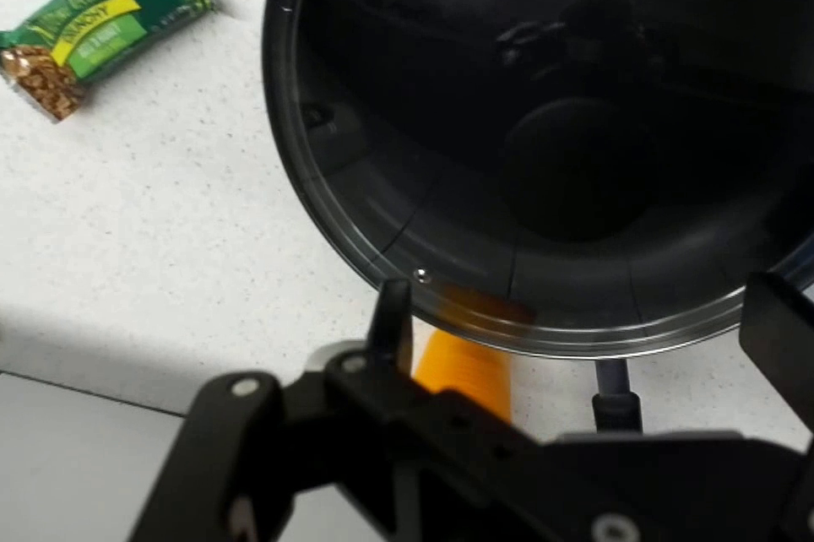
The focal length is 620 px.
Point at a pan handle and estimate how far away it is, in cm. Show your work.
Location: (616, 406)
Opposite edges: (593, 396), (637, 396)
Span in pixels = 637 - 593 = 44 px
Actual span ≈ 2.5 cm
Distance = focal length × actual span / span in pixels = 620 × 2.5 / 44 = 35.2 cm
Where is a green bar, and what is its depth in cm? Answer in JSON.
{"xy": [97, 23], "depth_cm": 31.4}
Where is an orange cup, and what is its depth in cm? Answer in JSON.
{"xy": [463, 369], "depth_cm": 38.0}
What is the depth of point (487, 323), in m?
0.345
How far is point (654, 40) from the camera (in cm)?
29.6
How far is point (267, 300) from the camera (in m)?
0.435
